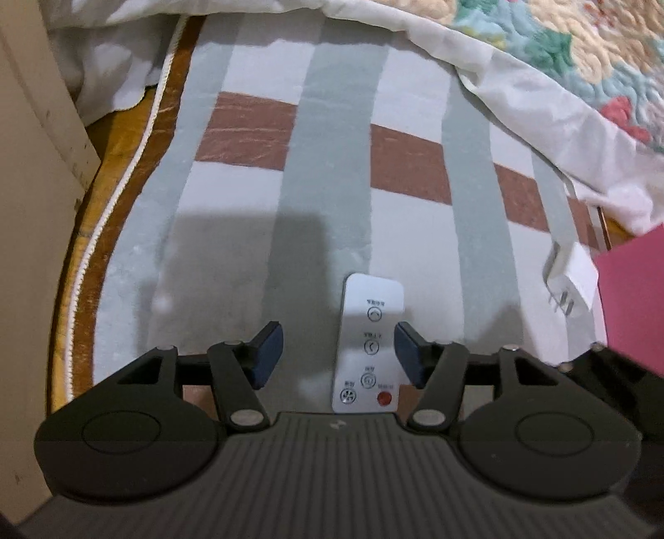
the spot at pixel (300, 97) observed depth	23 cm
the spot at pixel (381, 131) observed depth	25 cm
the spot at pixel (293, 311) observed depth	18 cm
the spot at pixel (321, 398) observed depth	16 cm
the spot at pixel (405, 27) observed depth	20 cm
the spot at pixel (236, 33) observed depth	20 cm
